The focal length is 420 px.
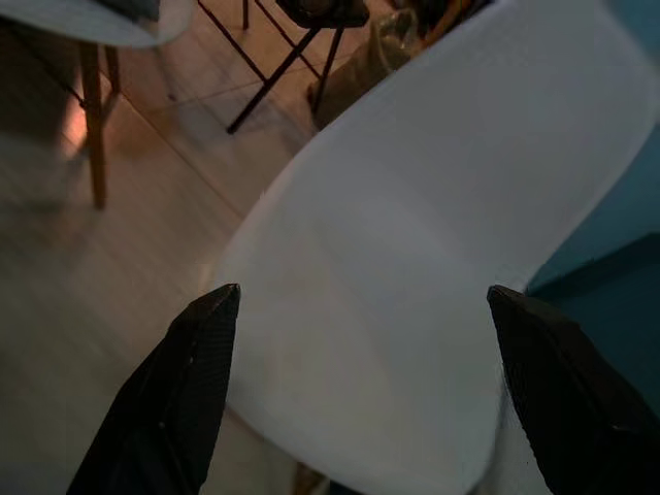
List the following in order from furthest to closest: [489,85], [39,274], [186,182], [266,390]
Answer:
[186,182]
[39,274]
[489,85]
[266,390]

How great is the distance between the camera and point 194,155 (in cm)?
111.1

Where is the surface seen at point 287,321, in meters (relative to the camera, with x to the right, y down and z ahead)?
(-0.047, 0.094, 0.479)

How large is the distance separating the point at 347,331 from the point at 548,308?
44.1 cm

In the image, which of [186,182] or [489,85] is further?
[186,182]

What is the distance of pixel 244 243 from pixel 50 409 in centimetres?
54.8

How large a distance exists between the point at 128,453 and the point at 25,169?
98.7 cm

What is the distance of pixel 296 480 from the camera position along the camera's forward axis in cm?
85.0

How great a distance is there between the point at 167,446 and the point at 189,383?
1.1 cm

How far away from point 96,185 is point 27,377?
37.0 cm

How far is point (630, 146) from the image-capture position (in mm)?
554

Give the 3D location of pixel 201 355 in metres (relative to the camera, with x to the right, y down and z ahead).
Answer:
(-0.025, 0.023, 0.083)

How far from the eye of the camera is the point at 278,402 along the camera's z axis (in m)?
0.435

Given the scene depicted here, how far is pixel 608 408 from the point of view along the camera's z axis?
0.068 meters

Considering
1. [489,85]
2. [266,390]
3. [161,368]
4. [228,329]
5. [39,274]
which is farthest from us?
[39,274]

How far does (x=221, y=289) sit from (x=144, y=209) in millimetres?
907

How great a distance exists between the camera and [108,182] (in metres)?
0.920

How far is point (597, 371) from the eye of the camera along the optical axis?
2.94 inches

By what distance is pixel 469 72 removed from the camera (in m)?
0.546

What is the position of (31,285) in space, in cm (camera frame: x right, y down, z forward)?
(-55.3, 8.6, 77.4)

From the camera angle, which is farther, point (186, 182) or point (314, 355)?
point (186, 182)

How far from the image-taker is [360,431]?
469mm
